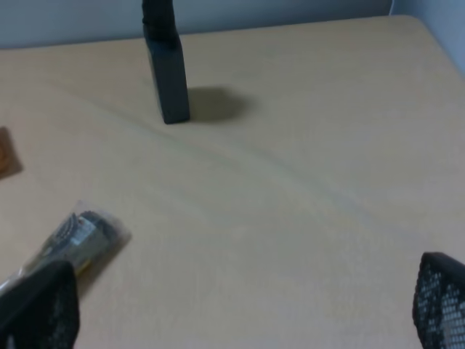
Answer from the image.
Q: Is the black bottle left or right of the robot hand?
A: That's left.
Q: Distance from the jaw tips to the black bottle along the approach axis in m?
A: 0.388 meters more.
